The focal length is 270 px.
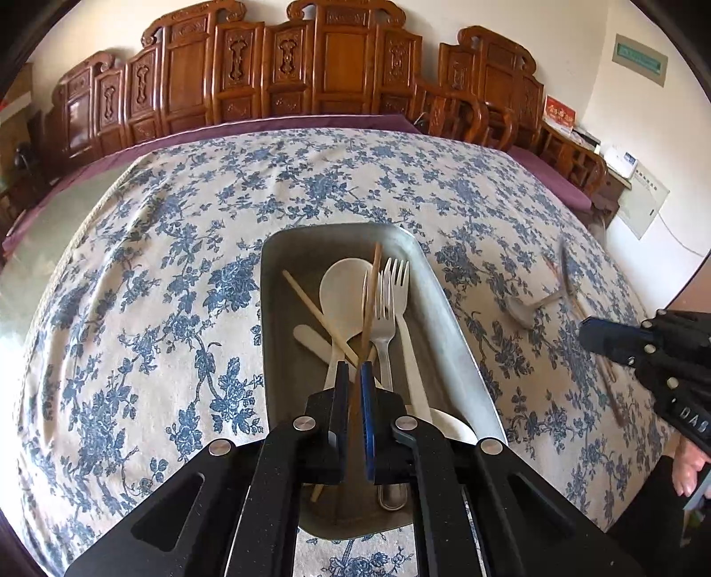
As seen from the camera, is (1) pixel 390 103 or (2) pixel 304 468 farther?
(1) pixel 390 103

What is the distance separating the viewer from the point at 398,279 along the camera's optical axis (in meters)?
0.224

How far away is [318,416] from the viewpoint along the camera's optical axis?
8.8 cm

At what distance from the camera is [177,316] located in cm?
20.9

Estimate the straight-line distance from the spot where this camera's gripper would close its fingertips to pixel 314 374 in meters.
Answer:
0.071

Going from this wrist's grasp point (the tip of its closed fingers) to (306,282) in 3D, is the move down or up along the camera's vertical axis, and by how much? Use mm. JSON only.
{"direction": "up", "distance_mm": 52}

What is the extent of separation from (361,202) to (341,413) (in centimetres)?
30.1

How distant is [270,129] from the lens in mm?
815

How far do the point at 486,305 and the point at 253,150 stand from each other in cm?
46.8

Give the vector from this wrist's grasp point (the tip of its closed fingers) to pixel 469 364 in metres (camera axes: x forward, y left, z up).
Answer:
(0.024, -0.071, -0.003)

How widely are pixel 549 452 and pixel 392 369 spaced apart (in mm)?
163

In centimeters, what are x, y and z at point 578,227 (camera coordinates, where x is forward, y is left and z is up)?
(42.5, -48.1, 16.2)

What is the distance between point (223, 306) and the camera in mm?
221

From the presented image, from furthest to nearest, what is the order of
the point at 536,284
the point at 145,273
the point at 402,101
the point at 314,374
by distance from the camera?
the point at 402,101, the point at 536,284, the point at 145,273, the point at 314,374

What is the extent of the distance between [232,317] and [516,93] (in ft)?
5.586

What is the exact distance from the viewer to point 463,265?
28.4cm

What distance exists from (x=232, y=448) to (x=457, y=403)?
0.155m

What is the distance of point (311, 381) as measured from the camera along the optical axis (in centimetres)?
18.9

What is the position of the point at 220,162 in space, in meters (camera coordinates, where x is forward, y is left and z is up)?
(0.395, 0.238, 0.247)

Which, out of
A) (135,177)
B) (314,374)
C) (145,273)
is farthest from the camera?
(135,177)

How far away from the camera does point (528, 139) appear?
114.2 centimetres

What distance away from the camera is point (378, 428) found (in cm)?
7.9

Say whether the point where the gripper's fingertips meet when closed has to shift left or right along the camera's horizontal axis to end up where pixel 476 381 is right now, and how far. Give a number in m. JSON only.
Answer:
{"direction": "right", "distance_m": 0.074}

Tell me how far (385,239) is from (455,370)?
0.122 meters

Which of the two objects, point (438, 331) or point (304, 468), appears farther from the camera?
point (438, 331)

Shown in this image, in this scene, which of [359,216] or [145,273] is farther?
[359,216]

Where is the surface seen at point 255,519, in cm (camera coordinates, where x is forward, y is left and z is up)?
(4.3, 2.2, -4.7)
